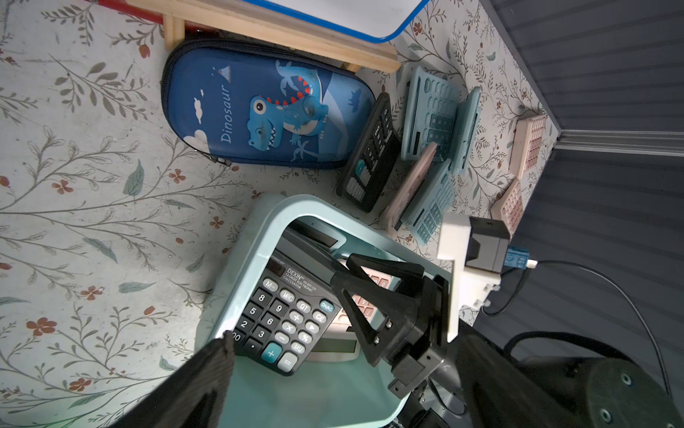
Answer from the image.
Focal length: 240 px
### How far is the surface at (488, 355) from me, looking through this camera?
about 3.2 inches

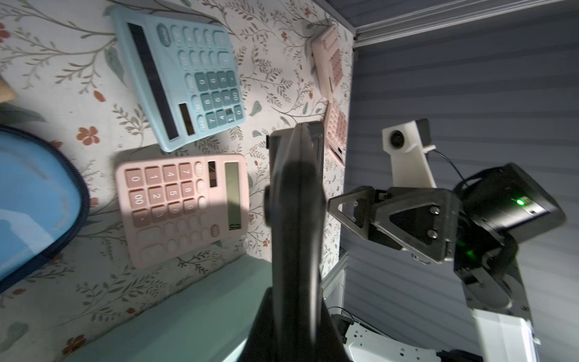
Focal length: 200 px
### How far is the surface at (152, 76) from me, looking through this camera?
about 7.8 inches

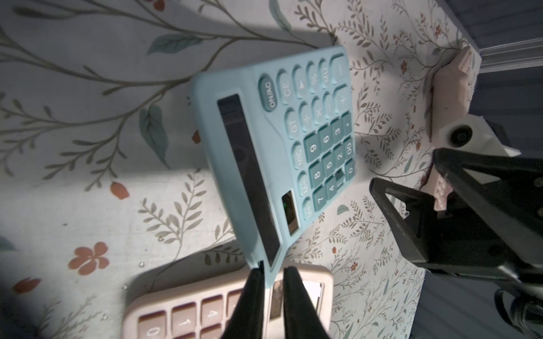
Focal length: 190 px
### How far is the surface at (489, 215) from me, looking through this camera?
about 4.6 inches

